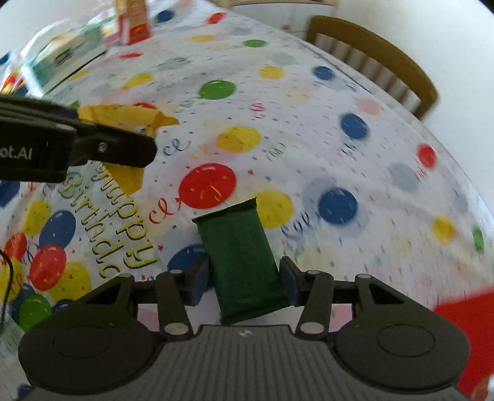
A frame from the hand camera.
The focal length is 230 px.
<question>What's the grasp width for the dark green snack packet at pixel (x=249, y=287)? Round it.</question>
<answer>approx. 0.04 m</answer>
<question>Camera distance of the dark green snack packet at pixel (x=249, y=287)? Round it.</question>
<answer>approx. 0.12 m</answer>
